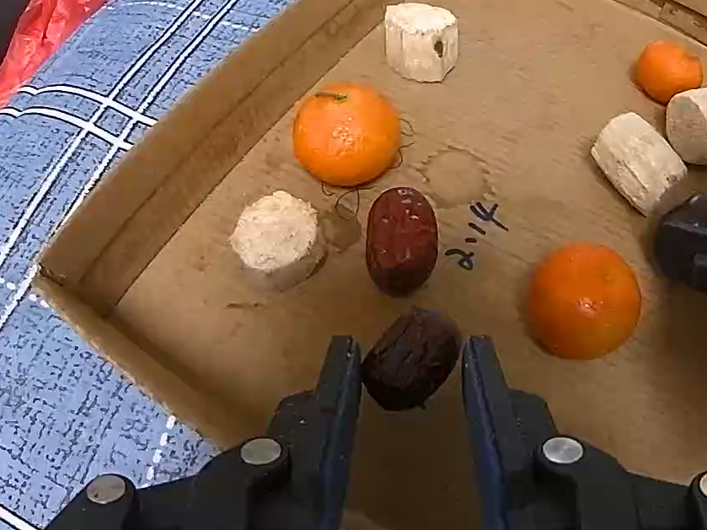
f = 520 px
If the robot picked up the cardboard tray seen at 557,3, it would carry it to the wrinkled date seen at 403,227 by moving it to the left in the frame.
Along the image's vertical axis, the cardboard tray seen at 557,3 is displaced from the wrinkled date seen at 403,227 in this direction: up.
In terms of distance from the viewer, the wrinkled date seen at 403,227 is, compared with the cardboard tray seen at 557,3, closer.
